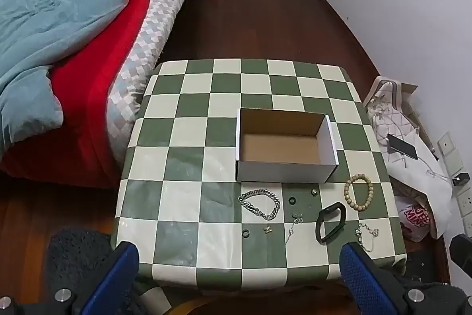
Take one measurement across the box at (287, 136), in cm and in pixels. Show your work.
Real size: about 14.2 cm
Edges: (286, 182), (288, 110)
Size in pixels = sqrt((288 - 286)^2 + (182 - 110)^2) = 72 px
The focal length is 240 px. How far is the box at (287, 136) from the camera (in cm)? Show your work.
Distance from the camera = focal length * real size / size in pixels = 240 * 14.2 / 72 = 47.3 cm
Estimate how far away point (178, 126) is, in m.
0.522
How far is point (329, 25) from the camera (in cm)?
166.6
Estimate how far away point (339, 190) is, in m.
0.456
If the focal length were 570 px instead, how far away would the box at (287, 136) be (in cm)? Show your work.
Distance from the camera = focal length * real size / size in pixels = 570 * 14.2 / 72 = 112.4 cm
